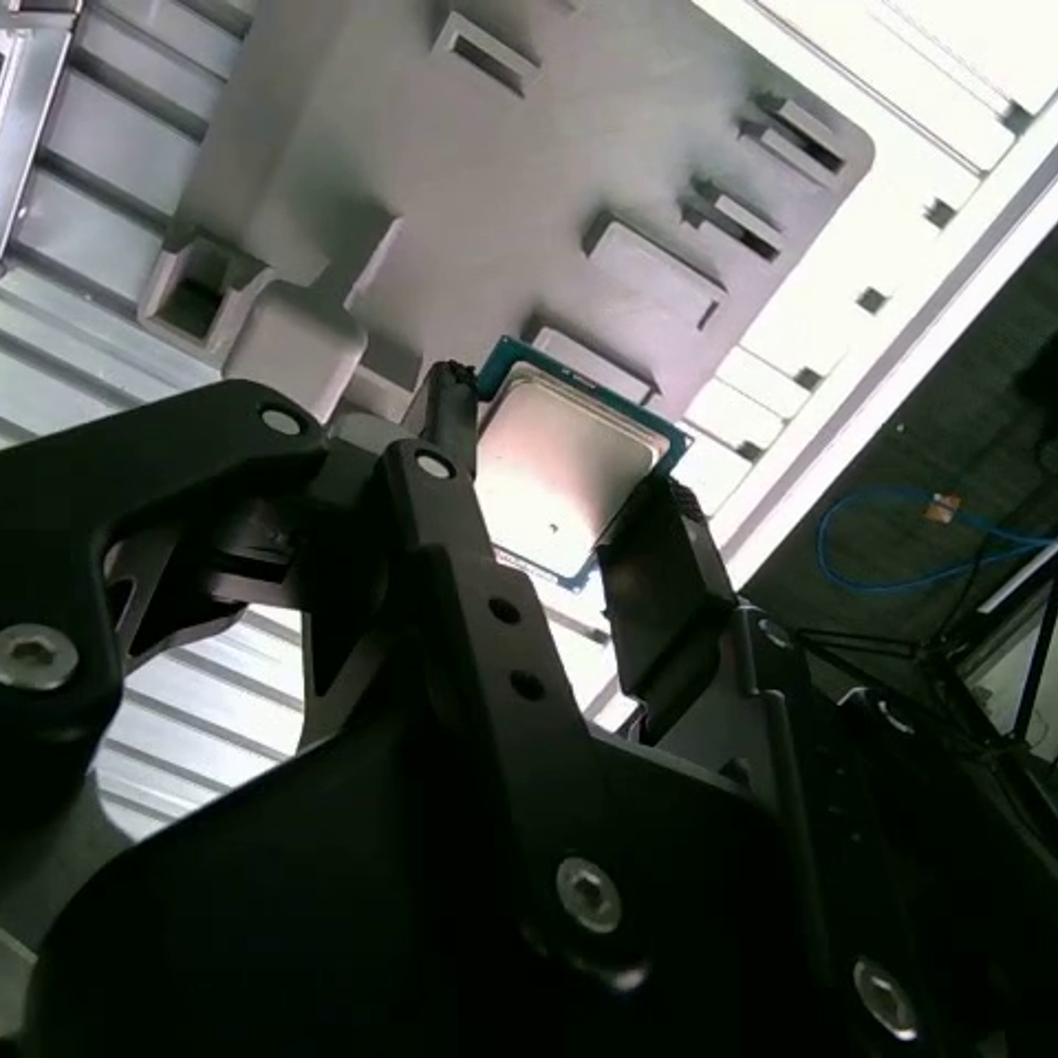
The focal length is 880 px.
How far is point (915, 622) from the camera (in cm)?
145.4
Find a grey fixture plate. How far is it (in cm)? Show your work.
Pixel: (364, 111)
Edges: (219, 114), (815, 235)
Apparent span = √((815 - 219)² + (235 - 114)²) = 608 px
Physical span ≈ 22.9 cm
Depth = focal length × physical span / apparent span = 880 × 22.9 / 608 = 33.1 cm
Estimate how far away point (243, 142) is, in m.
0.32
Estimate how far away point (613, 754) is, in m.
0.09
